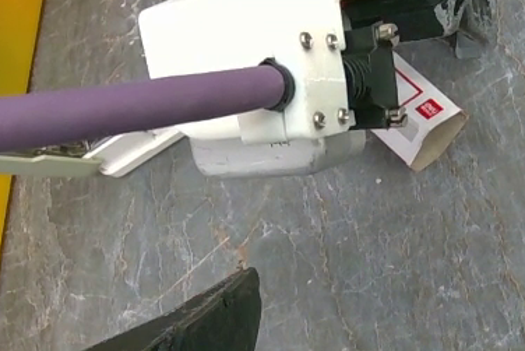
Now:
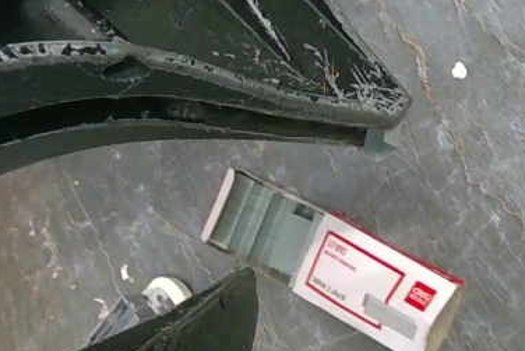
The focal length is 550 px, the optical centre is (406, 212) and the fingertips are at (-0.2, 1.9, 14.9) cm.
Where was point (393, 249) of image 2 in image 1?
[420, 74]
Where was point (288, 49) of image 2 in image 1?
out of view
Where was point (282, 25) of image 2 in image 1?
out of view
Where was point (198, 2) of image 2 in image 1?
out of view
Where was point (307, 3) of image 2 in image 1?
out of view
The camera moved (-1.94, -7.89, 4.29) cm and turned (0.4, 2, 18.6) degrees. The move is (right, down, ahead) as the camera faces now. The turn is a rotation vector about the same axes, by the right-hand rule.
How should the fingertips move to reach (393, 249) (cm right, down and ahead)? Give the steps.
Match in image 1: (420, 74)
Lens distortion: small
Corrected for the turn = (420, 74) rotated by (-0.4, -2, -18.6) degrees = (357, 84)
Disparity in y = 84 − 249 = -165 px
Pixels from centre = 84 − 212 = -128 px
Depth = (focal length × move down − pixels from centre × move ahead) ÷ disparity = (550 × (-7.89) − (-128) × 4.29) ÷ (-165) = (-4339.5 − (-549.12)) ÷ (-165) = -3790.38 ÷ (-165) = 23.0 cm
Right of the camera = (x − centre x) × depth ÷ focal length = (393 − 406) × 23.0 ÷ 550 = -0.5 cm
Down from the camera = (y − centre y) × depth ÷ focal length = (249 − 212) × 23.0 ÷ 550 = 1.5 cm
From the fingertips = (right, down, depth) − fingertips = (-0.5, 1.5, 23.0) − (-0.2, 1.9, 14.9) = (-0.3, -0.4, 8.1) cm
Is that point where the fingertips would close? no
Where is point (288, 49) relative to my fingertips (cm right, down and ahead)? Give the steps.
Match in image 1: out of view, so can't triangulate
Estimated depth ≈ 14.6 cm
Right of the camera = (x − centre x) × depth ÷ focal length = (288 − 406) × 14.6 ÷ 550 = -3.1 cm
Down from the camera = (y − centre y) × depth ÷ focal length = (49 − 212) × 14.6 ÷ 550 = -4.3 cm
From the fingertips = (right, down, depth) − fingertips = (-3.1, -4.3, 14.6) − (-0.2, 1.9, 14.9) = (-2.9, -6.2, -0.3) cm
Is that point where the fingertips would close? no
